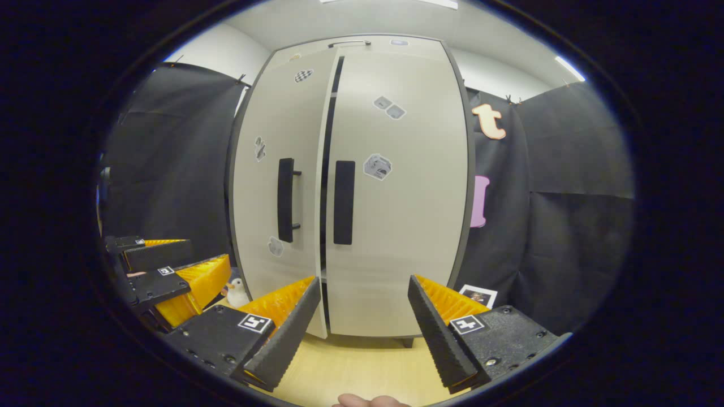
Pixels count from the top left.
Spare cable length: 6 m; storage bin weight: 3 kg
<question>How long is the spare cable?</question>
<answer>6 m</answer>
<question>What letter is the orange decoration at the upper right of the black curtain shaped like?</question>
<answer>It is shaped like a lowercase letter t.</answer>
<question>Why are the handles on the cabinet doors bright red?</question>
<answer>The handles on the cabinet doors are actually black, not bright red.</answer>
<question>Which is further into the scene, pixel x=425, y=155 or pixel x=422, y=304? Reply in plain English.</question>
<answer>Pixel x=425, y=155, I'd say.</answer>
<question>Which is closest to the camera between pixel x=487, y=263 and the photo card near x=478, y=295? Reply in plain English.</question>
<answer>The photo card near x=478, y=295 is closer.</answer>
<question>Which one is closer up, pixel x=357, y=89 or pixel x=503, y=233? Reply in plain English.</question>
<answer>Pixel x=357, y=89 is the nearer one.</answer>
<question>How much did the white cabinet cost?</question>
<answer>I can't tell what the cabinet cost from a photo.</answer>
